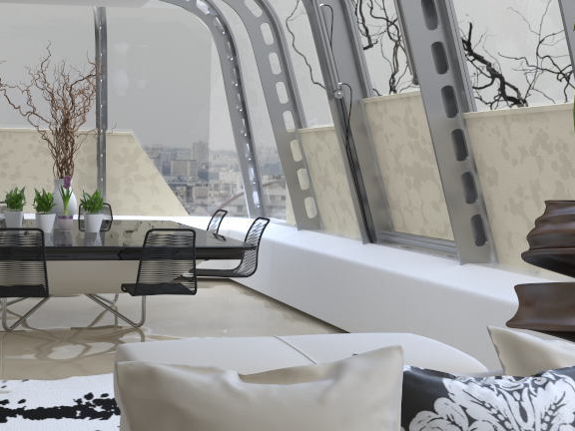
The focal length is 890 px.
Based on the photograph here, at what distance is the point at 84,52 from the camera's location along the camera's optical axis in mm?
9987

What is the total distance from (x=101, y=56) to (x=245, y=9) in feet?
7.16

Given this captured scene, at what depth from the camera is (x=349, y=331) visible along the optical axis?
705cm

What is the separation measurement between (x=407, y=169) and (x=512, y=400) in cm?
505

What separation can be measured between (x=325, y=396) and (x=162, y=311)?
648 centimetres

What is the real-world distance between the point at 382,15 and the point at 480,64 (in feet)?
4.10

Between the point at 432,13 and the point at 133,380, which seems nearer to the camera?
the point at 133,380

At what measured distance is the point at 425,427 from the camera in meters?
1.83

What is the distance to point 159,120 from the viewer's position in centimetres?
1033

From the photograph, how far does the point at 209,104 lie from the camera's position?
33.9ft

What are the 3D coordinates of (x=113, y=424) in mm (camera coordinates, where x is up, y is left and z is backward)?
(-1060, 884, -4500)

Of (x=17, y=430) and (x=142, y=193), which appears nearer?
(x=17, y=430)

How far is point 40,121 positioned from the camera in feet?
33.5

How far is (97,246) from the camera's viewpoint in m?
6.12

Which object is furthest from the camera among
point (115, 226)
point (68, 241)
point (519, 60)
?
point (115, 226)

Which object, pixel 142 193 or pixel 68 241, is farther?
pixel 142 193

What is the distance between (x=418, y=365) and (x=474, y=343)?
3.17 metres

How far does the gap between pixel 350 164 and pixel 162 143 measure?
3.72 m

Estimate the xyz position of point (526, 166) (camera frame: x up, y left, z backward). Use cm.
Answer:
(30, -144, -540)

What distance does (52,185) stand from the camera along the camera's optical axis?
10.4 metres

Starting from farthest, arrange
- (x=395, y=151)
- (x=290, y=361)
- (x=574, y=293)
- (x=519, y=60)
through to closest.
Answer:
(x=395, y=151) → (x=519, y=60) → (x=574, y=293) → (x=290, y=361)

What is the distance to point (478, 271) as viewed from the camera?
225 inches

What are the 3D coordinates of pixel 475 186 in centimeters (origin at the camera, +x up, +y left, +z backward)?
(20, -126, -599)
